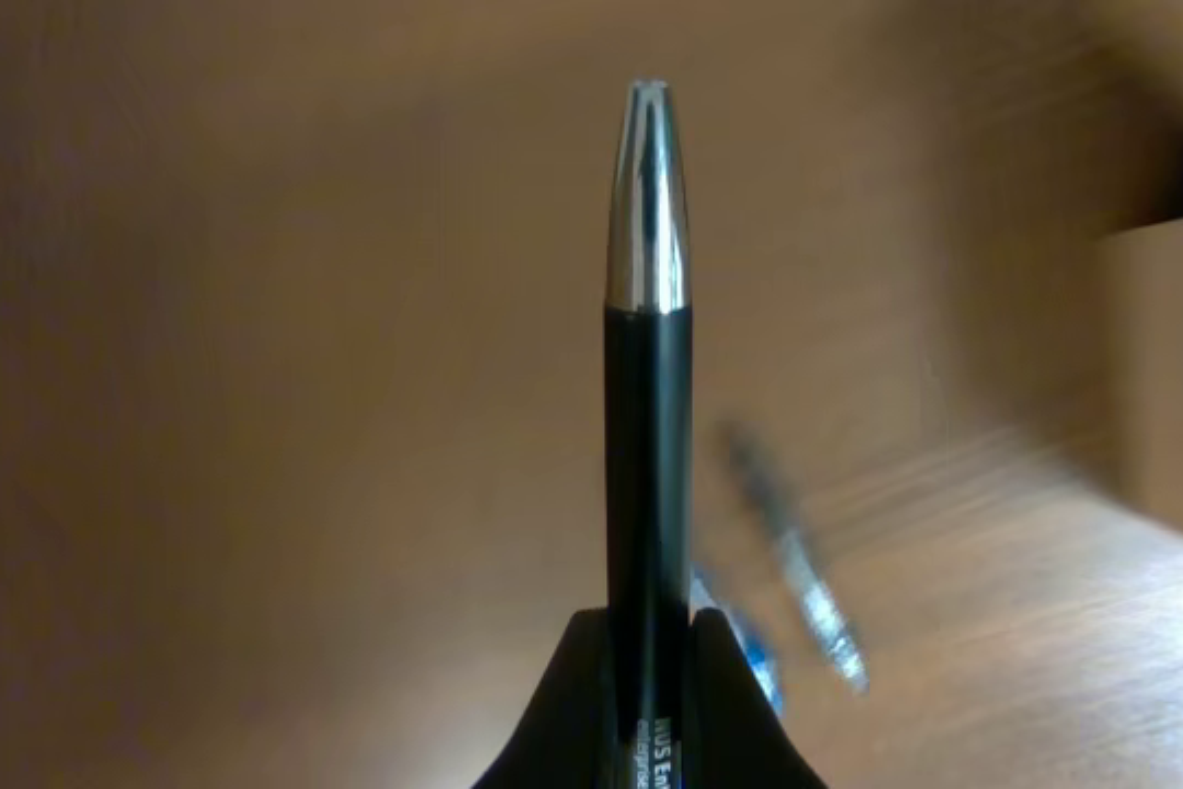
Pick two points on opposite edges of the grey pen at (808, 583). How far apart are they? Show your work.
Actual size: about 14.6 cm
Opposite edges: (733, 424), (859, 691)
Size in pixels = sqrt((859 - 733)^2 + (691 - 424)^2) = 295 px
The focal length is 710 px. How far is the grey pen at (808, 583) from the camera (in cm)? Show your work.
Distance from the camera = focal length * actual size / size in pixels = 710 * 14.6 / 295 = 35.1 cm
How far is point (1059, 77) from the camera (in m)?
0.321
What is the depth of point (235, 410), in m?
0.352
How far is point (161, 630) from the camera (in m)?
0.363
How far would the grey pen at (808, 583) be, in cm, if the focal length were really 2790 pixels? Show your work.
Distance from the camera = focal length * actual size / size in pixels = 2790 * 14.6 / 295 = 138.1 cm
